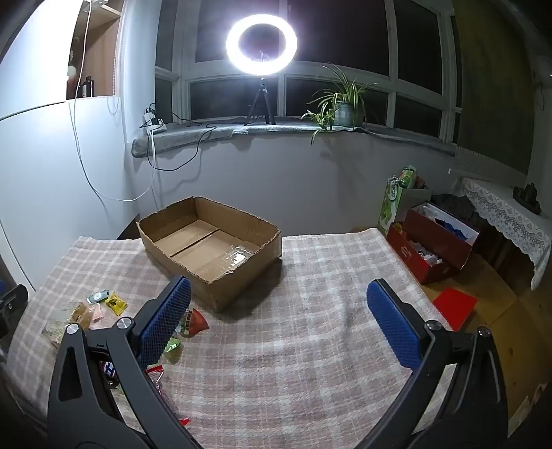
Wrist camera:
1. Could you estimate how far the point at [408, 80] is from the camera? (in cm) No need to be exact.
125
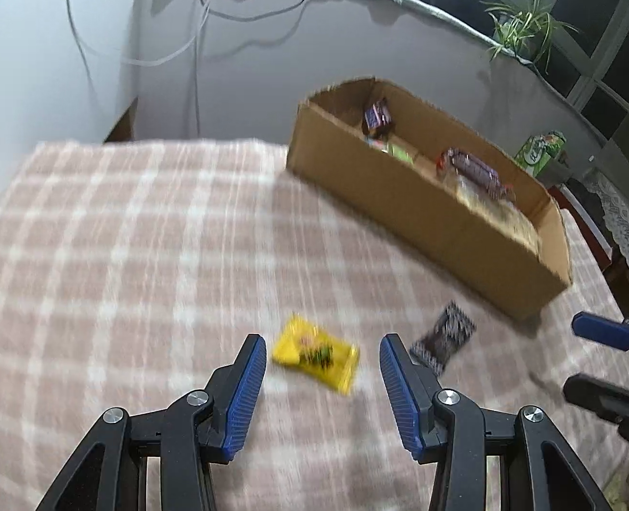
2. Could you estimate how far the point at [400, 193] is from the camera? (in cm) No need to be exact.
20
